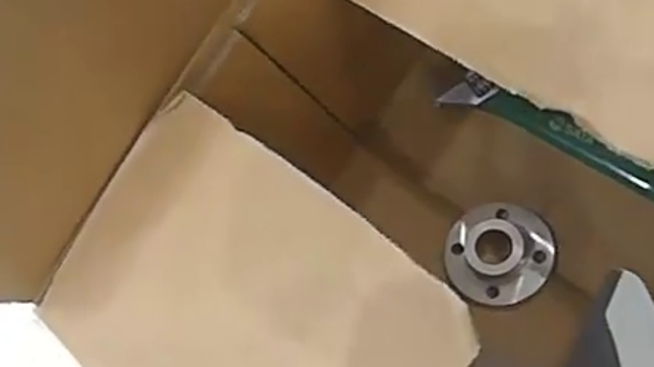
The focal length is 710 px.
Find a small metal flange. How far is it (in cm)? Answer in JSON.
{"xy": [498, 251], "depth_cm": 37.9}
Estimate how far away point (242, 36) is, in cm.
30.6
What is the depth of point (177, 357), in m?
0.274
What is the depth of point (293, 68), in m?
0.347
